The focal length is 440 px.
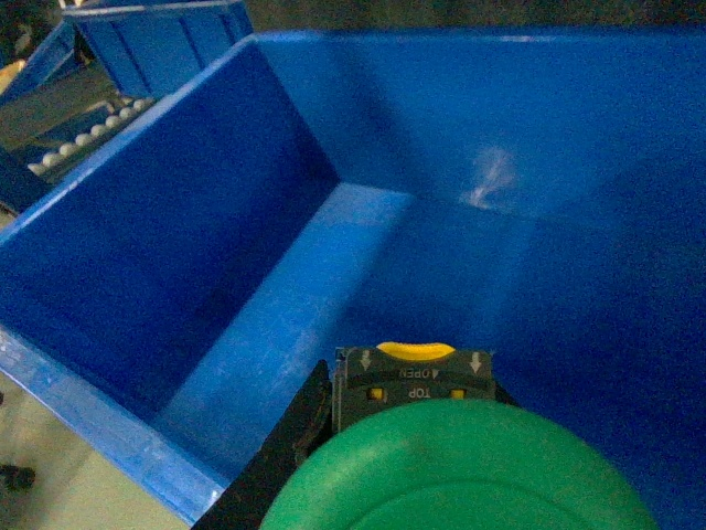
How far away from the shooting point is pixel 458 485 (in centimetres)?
5.9

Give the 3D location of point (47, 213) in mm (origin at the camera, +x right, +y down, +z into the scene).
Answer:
(-221, -41, 314)

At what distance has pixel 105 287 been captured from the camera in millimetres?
358

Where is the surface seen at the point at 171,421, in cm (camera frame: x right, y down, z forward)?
(-15.9, 12.6, 37.4)

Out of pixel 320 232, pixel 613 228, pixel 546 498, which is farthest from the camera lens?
pixel 320 232

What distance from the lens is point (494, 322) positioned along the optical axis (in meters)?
0.36

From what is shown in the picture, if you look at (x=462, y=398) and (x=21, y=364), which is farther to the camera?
(x=21, y=364)

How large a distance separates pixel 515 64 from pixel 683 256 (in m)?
0.20

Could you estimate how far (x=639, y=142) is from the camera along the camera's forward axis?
32.0 centimetres

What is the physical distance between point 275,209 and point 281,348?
0.17m

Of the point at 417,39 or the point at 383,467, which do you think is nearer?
the point at 383,467

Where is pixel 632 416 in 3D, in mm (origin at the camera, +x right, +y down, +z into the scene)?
(182, 97, 295)

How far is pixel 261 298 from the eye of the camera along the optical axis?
437 mm

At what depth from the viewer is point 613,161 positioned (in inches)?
13.42

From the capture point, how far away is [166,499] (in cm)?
16.1

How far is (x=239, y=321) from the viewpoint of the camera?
42.5 centimetres

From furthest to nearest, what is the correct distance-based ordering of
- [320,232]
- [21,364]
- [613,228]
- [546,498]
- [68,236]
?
[320,232], [613,228], [68,236], [21,364], [546,498]

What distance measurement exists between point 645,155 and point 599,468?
13.17 inches

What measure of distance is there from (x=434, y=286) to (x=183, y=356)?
24.0 centimetres

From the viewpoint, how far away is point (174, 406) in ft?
1.26

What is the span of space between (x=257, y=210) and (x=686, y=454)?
412 mm

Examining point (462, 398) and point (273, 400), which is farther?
point (273, 400)
